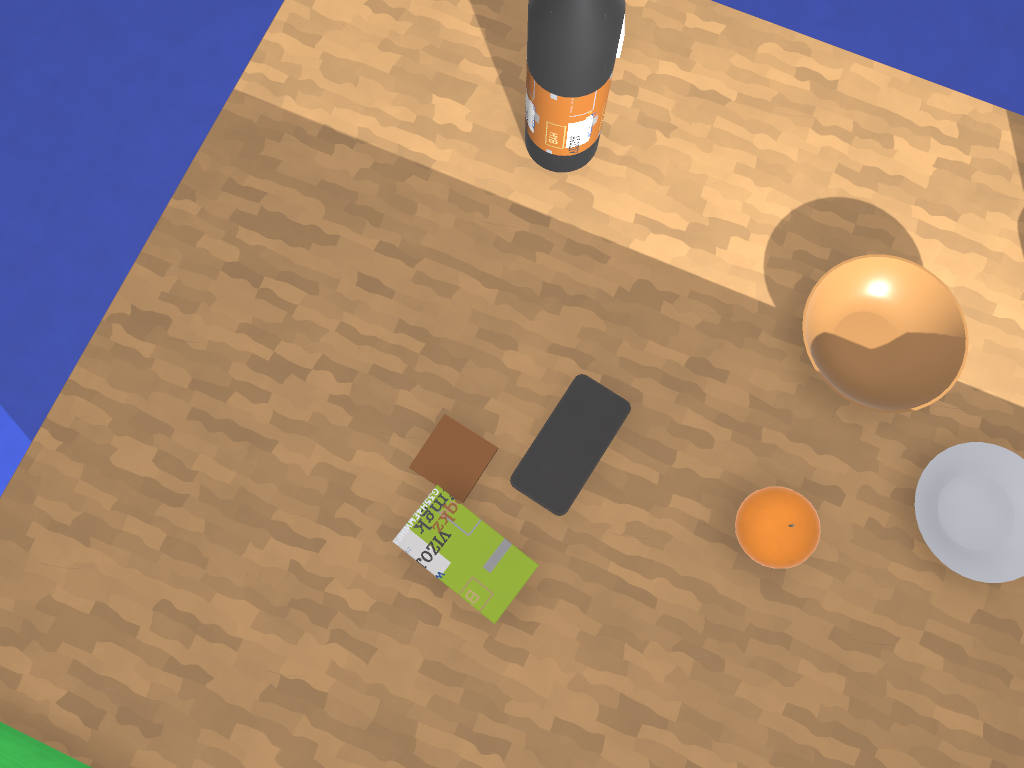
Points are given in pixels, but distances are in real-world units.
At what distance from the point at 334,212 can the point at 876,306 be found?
2.063 feet

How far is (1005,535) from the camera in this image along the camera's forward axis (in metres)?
0.83

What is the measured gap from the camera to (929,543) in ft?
2.67

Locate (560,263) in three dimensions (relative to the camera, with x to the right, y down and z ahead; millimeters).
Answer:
(56, -138, 902)

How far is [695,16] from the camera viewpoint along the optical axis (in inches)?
38.23

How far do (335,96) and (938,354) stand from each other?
0.75m

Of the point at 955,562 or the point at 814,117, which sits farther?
the point at 814,117

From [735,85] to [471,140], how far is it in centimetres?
32.7

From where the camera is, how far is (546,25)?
2.279ft

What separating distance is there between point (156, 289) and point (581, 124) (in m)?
0.51

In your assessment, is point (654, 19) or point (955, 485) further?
point (654, 19)

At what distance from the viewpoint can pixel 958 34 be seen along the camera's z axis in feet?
5.99

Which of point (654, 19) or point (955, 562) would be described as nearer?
point (955, 562)

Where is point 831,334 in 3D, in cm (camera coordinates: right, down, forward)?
(35.7, -5.5, 87.8)

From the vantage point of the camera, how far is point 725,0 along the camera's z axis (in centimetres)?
184.8

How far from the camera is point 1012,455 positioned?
83.3 cm

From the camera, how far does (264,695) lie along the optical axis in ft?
2.63

